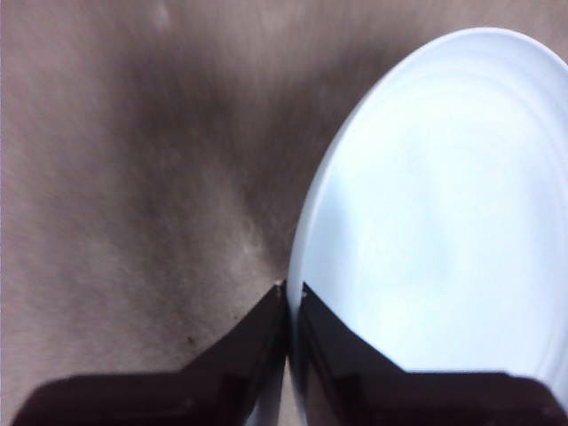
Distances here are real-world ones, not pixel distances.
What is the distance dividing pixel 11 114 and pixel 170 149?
0.092 metres

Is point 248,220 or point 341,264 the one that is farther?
point 248,220

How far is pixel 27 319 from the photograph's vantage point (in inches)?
8.87

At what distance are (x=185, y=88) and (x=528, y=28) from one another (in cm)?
24.1

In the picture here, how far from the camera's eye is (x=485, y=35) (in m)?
0.160

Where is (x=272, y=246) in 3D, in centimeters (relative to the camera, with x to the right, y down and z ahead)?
(-1.2, 2.0, 24.7)

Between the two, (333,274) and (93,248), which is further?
(93,248)

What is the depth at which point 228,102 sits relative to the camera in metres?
0.252

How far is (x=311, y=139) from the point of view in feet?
0.844

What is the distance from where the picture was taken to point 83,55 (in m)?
0.243

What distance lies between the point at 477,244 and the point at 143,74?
8.41 inches

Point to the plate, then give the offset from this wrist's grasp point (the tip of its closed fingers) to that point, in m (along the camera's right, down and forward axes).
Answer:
(435, 214), offset (0.066, -0.027, 0.052)

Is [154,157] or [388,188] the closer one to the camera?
[388,188]

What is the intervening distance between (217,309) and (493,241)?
15.5cm

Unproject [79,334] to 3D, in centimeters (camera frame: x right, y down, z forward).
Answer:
(-11.9, 6.8, 22.8)

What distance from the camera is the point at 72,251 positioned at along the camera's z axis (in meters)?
0.232

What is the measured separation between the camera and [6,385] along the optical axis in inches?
8.68

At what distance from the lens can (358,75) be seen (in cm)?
26.5
